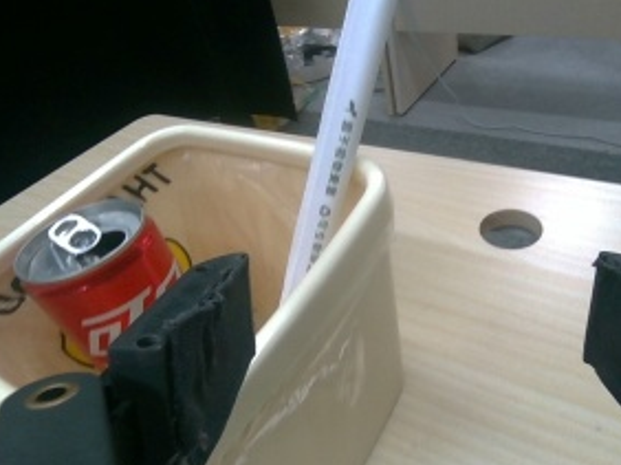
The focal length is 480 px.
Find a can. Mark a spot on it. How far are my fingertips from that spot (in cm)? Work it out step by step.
Where the fingertips would meet: at (413, 272), depth ≈ 11.2 cm
Can: at (95, 267), depth ≈ 19.0 cm
Forward = object depth − fingertip depth = 19.0 − 11.2 = 7.8 cm
Right of the fingertips ≈ -12.0 cm
Down from the fingertips ≈ 0.3 cm
Total distance = √(forward² + right² + down²) = √(7.8² + (-12.0)² + 0.3²) = 14.3 cm
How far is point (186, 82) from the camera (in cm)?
151.5
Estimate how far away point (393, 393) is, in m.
0.29
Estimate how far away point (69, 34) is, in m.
1.19
